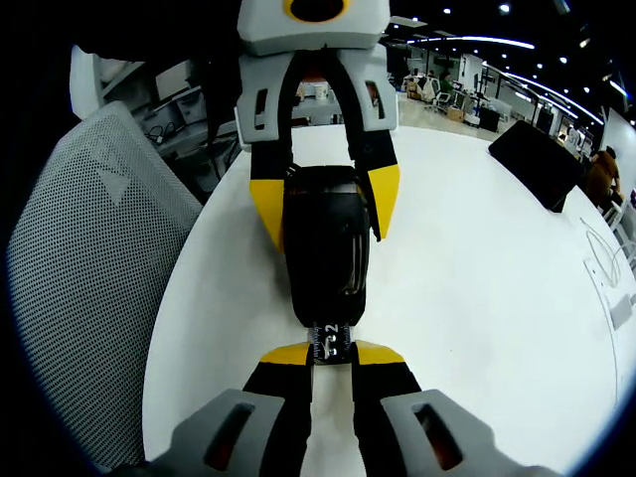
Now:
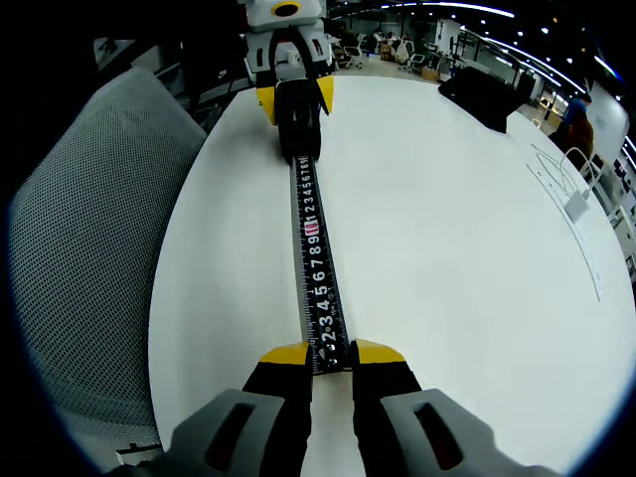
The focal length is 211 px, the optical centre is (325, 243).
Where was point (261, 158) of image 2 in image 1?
[267, 291]
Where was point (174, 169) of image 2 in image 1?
[153, 267]
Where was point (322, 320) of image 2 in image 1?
moved
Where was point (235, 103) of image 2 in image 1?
[246, 155]
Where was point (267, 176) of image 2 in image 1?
[274, 338]
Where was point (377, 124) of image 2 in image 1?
[438, 228]
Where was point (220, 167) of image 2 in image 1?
[207, 288]
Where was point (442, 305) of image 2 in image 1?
out of view
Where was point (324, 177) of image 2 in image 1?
hidden
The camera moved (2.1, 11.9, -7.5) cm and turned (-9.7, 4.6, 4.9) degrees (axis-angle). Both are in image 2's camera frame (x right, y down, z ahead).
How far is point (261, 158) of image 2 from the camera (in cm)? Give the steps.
In image 1: (267, 291)
Lens distortion: too large to triangulate
Estimated depth ≈ 23.6 cm
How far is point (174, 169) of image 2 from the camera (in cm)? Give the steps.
In image 1: (153, 267)
Lens distortion: too large to triangulate
Estimated depth ≈ 23.0 cm
